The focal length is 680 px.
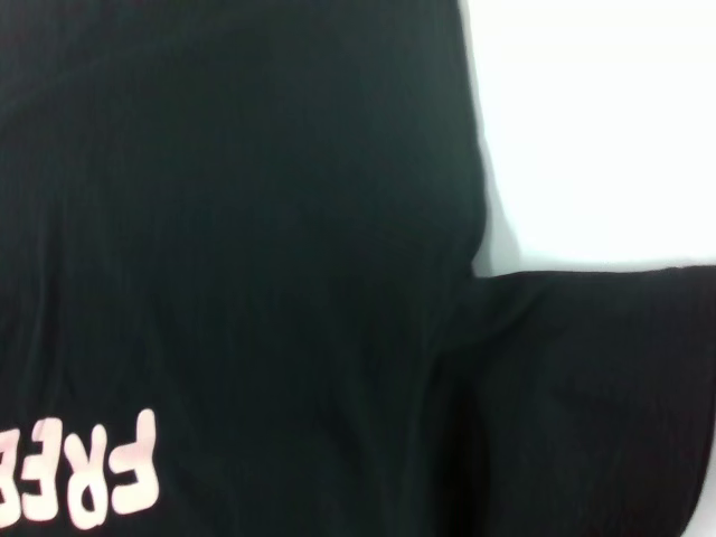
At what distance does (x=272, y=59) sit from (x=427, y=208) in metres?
0.13

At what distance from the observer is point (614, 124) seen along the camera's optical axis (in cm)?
23.9

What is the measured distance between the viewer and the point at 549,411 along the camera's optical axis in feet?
0.75

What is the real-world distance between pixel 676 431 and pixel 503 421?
5.5 centimetres

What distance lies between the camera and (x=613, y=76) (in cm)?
24.3

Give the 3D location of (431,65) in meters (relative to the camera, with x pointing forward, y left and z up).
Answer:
(0.290, -0.028, 0.087)

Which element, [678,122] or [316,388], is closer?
[678,122]

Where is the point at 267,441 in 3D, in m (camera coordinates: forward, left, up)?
(0.292, 0.042, -0.074)

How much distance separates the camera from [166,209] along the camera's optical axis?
36.8 cm

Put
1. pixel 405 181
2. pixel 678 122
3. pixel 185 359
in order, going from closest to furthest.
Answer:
pixel 678 122, pixel 405 181, pixel 185 359

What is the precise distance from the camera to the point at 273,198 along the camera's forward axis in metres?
0.32

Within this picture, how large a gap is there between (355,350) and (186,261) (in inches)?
4.69

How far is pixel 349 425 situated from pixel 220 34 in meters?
0.23

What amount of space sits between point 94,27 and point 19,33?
0.10 meters

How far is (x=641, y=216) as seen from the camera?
227 millimetres

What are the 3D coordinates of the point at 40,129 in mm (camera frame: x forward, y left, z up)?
(461, 218, 95)

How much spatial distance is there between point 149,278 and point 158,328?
0.099ft

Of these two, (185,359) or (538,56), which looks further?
(185,359)

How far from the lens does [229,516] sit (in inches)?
11.60

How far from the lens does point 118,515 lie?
334mm

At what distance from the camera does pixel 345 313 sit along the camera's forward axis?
0.28 meters

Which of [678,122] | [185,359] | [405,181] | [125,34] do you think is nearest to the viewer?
[678,122]

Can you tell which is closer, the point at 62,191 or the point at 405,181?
the point at 405,181
